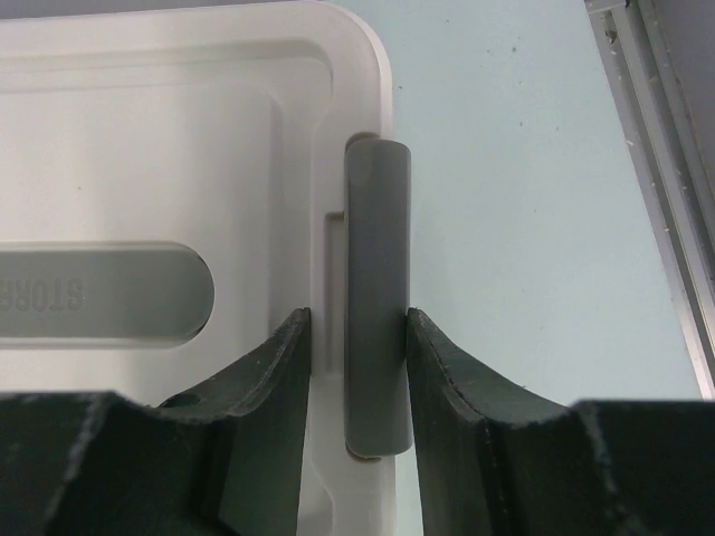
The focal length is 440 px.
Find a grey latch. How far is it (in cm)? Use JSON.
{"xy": [378, 427], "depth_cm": 14.7}
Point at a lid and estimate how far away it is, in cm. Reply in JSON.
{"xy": [174, 140], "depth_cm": 16.4}
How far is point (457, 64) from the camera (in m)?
0.306
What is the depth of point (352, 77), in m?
0.159
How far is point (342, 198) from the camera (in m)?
0.156
